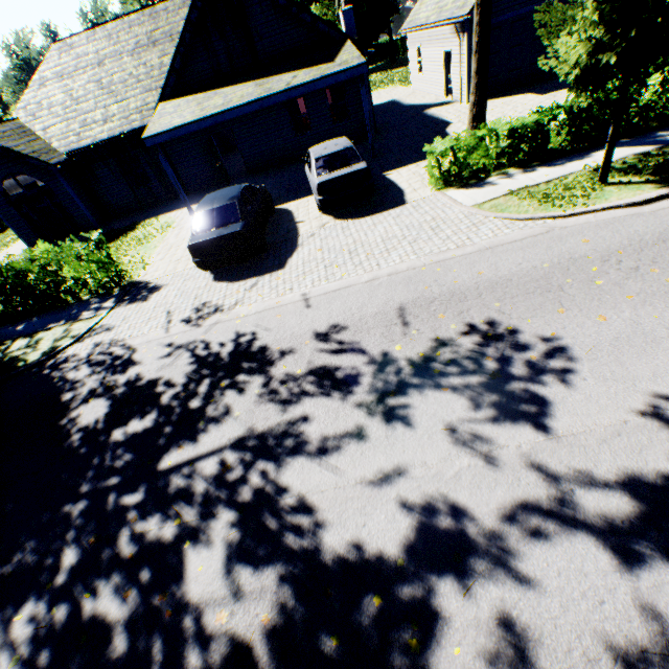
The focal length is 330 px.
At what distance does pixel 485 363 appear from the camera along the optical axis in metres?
5.00

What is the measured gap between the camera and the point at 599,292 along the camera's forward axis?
5.45m

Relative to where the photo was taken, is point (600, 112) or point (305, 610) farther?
point (600, 112)

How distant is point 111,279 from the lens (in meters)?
10.3

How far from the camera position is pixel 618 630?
273 centimetres

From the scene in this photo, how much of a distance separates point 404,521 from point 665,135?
11828 mm

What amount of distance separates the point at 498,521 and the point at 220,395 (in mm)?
4572

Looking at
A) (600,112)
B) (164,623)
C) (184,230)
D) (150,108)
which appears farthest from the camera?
(150,108)

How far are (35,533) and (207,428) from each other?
271 cm

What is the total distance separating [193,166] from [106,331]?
493 inches

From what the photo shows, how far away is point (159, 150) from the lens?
13438 millimetres

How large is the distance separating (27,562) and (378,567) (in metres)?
4.79

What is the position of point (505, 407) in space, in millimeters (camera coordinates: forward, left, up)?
(4402, -2249, -956)

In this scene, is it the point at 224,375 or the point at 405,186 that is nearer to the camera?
the point at 224,375

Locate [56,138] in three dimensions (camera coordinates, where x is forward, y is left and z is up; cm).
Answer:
(1672, 1387, 980)

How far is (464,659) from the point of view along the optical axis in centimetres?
283

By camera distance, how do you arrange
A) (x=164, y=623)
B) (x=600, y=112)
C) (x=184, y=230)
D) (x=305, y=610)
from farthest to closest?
(x=184, y=230) → (x=600, y=112) → (x=164, y=623) → (x=305, y=610)

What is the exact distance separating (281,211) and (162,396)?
844 centimetres

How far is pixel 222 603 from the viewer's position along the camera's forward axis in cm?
359

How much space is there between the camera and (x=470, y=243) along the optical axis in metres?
7.47

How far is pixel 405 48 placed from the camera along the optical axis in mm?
46219

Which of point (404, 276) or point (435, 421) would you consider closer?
point (435, 421)

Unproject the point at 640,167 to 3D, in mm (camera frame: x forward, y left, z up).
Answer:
(7773, -7105, 3875)
